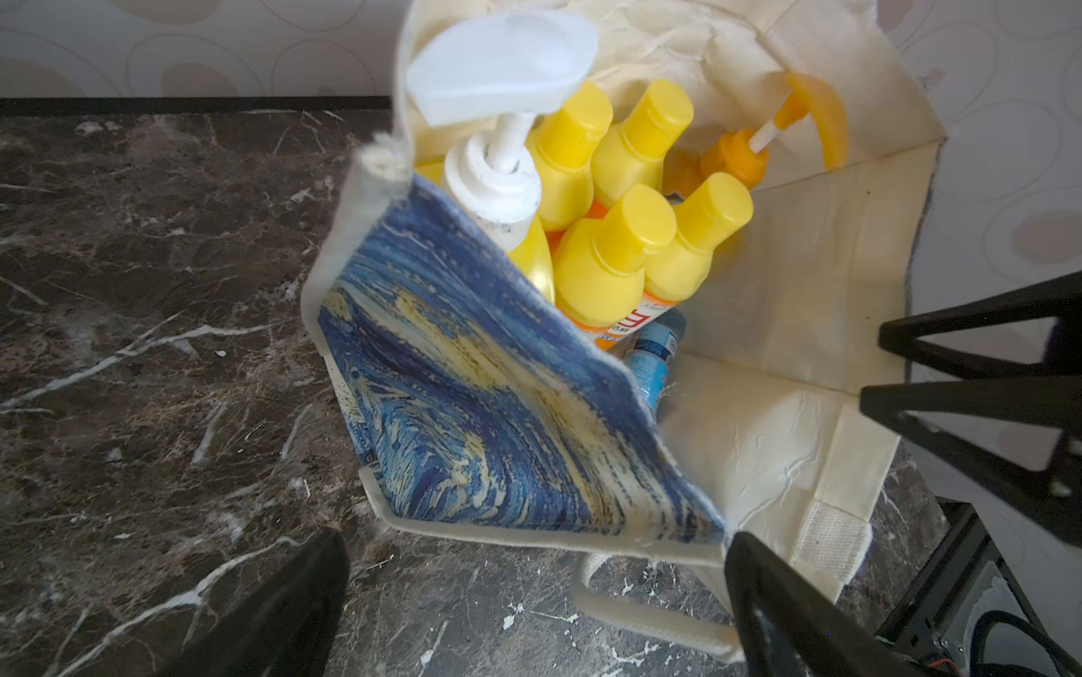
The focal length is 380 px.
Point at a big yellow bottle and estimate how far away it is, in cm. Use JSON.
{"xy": [603, 252], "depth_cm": 16.9}
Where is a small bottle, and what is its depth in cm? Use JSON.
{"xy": [648, 358], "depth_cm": 37.1}
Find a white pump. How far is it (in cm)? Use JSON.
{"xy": [505, 64], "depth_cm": 8.6}
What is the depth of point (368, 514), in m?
0.292
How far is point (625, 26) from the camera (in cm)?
18.0
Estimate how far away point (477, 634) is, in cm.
29.1
